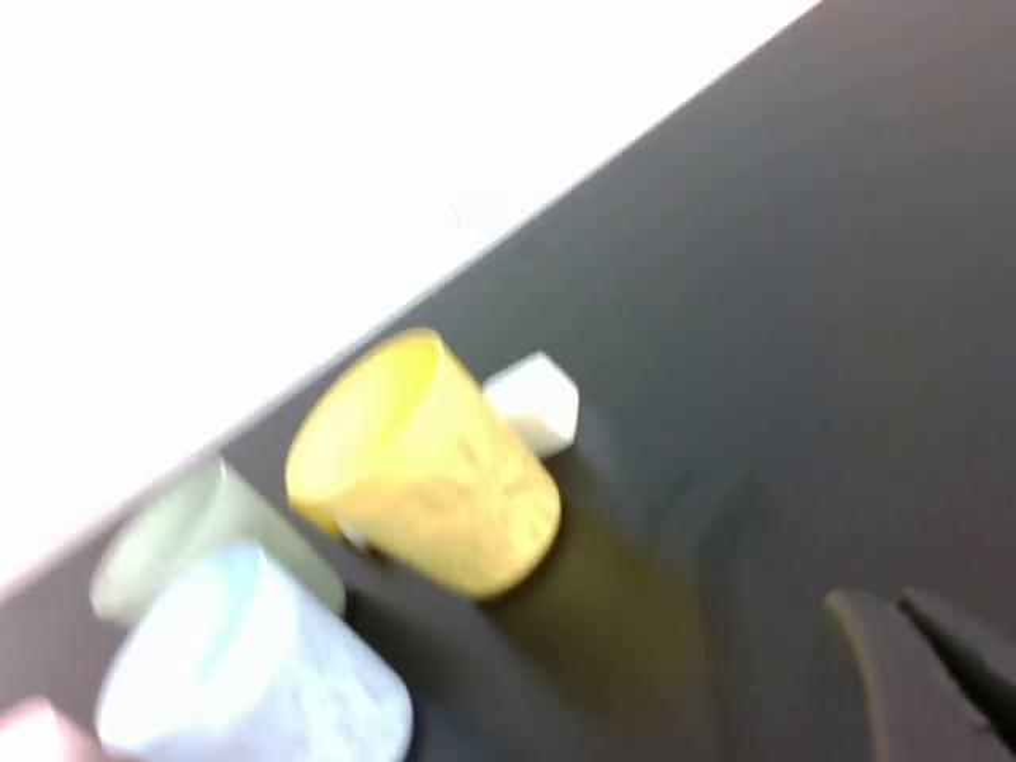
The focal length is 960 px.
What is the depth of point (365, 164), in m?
0.595
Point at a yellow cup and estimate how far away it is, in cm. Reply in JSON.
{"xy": [404, 456], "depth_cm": 31.9}
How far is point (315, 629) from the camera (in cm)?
32.3
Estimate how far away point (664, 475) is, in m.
0.338
